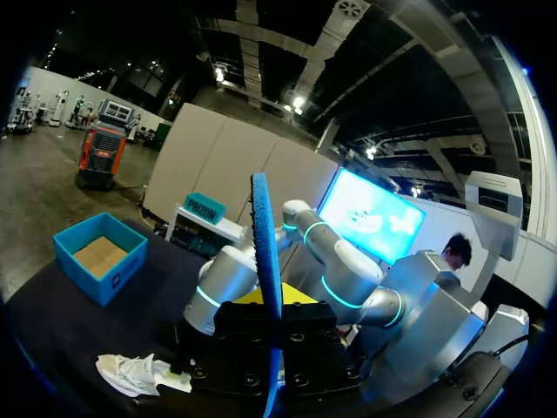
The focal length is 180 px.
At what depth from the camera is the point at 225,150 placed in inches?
87.17

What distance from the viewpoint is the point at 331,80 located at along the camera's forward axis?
3849 millimetres

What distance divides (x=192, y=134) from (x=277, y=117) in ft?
17.38

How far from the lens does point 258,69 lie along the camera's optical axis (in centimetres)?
436.1

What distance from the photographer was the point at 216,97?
6.36 m

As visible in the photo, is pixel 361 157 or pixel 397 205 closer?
pixel 397 205

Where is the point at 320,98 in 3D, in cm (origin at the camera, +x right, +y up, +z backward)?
(138.0, 362.5, -491.0)

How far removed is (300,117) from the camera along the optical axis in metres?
6.43

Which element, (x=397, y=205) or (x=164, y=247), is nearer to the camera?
(x=164, y=247)

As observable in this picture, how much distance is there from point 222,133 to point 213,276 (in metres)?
2.27

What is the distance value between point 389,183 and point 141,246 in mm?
7933

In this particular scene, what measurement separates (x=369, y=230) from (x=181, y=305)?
174.5cm

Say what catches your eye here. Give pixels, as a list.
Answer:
- insole (263, 252)

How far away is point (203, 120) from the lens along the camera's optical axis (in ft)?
7.10

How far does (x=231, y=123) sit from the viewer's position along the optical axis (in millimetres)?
2155

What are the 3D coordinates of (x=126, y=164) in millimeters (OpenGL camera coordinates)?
(-4361, 1423, -3869)

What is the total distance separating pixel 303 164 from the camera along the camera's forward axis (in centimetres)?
212.9
